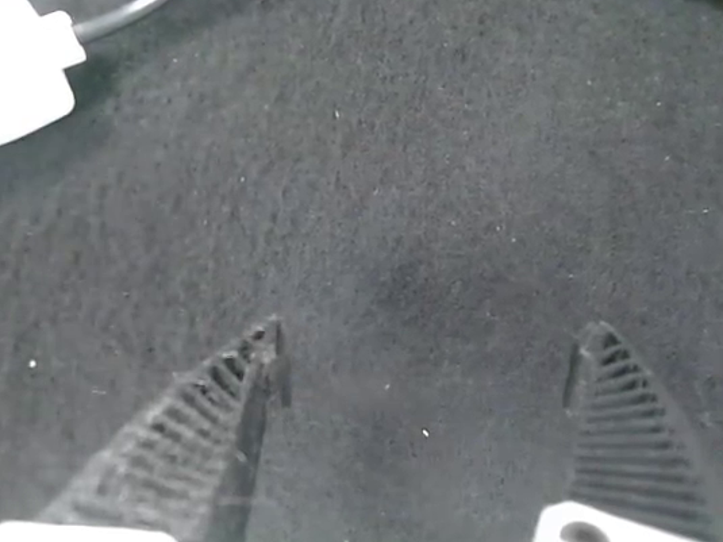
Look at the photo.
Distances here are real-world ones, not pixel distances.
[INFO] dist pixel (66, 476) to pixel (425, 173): 0.12 m
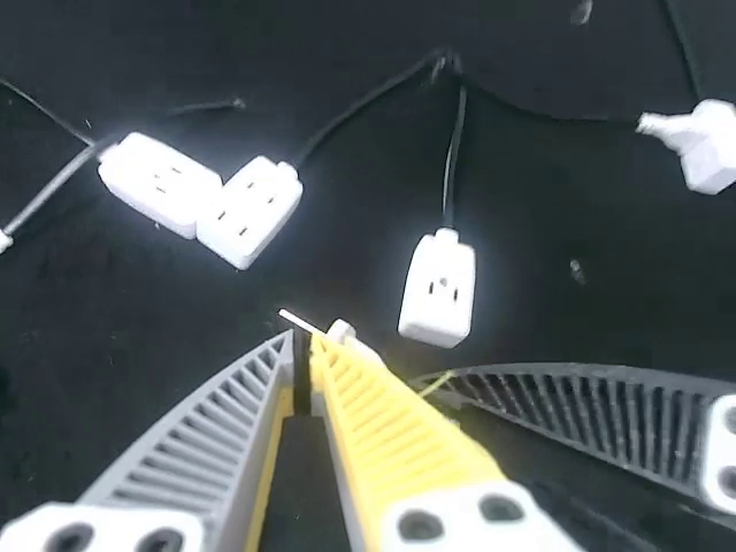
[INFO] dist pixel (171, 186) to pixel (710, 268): 0.29 m
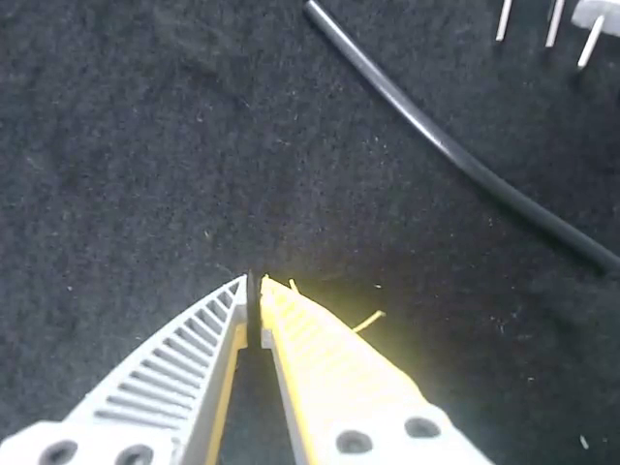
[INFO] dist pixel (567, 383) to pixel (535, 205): 0.05 m
